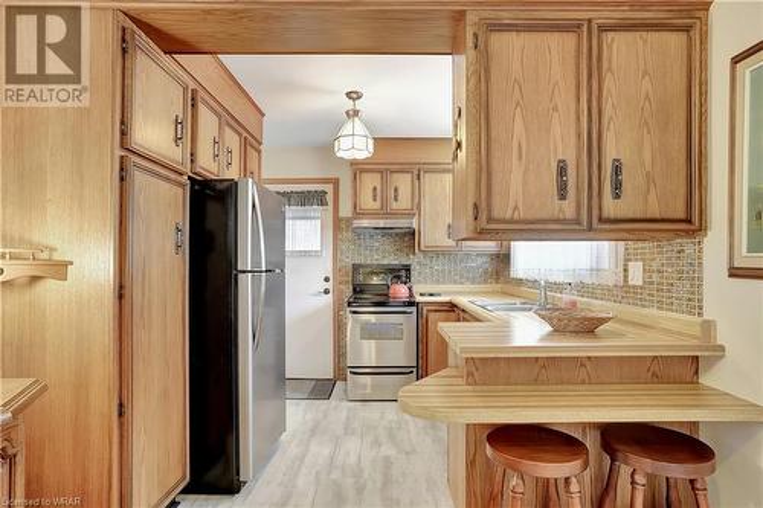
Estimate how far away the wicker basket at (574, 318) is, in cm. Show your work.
Edge pixels: (536, 314), (613, 316)
True size ~ 33.0 cm
Apparent size = sqrt((613 - 536)**2 + (316 - 314)**2) = 77 px
Focal length ~ 470 px
Distance = focal length * true size / apparent size = 470 * 33.0 / 77 = 201.4 cm
